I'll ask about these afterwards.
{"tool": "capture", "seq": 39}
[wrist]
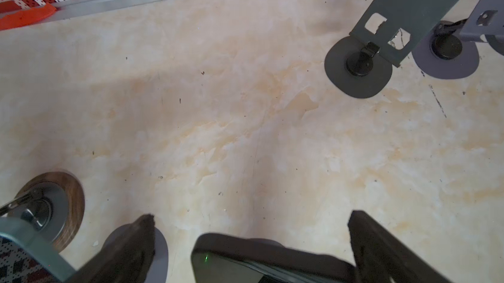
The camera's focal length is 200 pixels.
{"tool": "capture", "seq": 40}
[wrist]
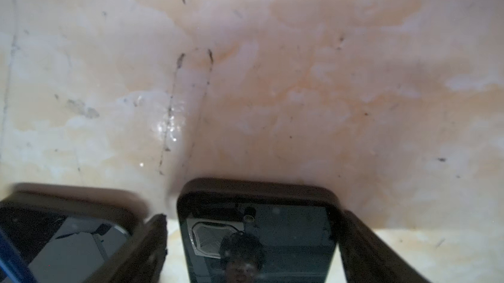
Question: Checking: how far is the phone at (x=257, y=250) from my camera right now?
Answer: The distance from the camera to the phone at (x=257, y=250) is 9.3cm.

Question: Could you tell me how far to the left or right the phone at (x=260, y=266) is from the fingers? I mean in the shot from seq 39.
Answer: Laterally, the phone at (x=260, y=266) lies away from the gripper tips by 0.4cm to the right.

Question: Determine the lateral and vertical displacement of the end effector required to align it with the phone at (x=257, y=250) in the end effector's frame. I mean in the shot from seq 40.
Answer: Lining up the fingers on the phone at (x=257, y=250) means moving them 0.3cm to the right and 0.7cm down.

